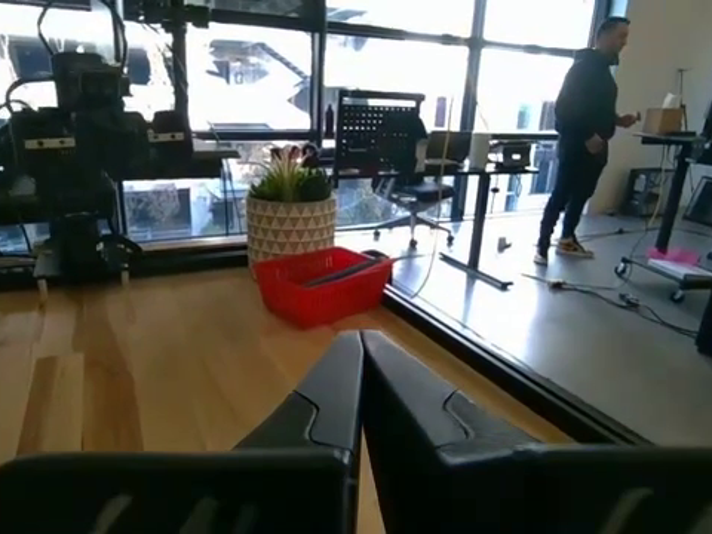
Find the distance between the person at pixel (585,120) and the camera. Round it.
11 feet
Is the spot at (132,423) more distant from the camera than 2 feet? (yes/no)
No
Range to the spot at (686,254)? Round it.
12 feet
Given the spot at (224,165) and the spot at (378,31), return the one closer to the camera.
The spot at (224,165)
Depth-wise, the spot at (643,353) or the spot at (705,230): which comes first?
The spot at (643,353)
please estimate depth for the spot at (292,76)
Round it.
11 feet
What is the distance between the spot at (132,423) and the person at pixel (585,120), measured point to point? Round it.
12 feet
